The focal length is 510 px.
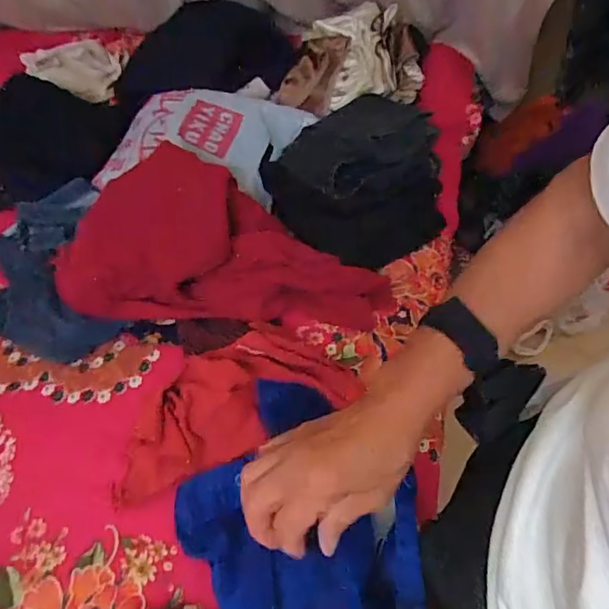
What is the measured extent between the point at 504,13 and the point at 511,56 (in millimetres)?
104

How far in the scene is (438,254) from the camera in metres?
0.898

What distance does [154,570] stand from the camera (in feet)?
2.119

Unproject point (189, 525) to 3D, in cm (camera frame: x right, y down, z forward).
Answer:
(-14.1, 27.1, 62.5)

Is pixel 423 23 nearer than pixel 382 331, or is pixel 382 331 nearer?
pixel 382 331

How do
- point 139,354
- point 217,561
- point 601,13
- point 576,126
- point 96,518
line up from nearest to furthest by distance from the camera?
1. point 217,561
2. point 96,518
3. point 139,354
4. point 601,13
5. point 576,126

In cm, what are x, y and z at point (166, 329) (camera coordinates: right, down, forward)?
(-21.8, 4.0, 80.7)

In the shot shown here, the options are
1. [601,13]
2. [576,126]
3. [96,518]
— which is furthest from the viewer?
[576,126]

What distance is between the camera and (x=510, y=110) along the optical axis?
4.408 ft

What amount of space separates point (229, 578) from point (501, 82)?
1.267 metres

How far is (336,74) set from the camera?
1.006 meters

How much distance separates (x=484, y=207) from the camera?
1.507 metres

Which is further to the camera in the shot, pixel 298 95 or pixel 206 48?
pixel 206 48

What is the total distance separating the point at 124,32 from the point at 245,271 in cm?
84.5

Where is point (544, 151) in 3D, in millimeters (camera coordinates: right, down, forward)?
(669, -426, 1425)

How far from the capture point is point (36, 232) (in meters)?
0.906

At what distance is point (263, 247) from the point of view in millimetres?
800

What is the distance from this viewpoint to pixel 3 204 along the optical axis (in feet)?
3.324

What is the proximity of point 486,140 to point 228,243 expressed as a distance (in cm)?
92.1

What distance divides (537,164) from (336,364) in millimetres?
1035

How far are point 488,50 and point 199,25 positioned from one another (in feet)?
2.300

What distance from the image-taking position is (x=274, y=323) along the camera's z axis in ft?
2.604

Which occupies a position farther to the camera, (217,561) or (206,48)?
(206,48)
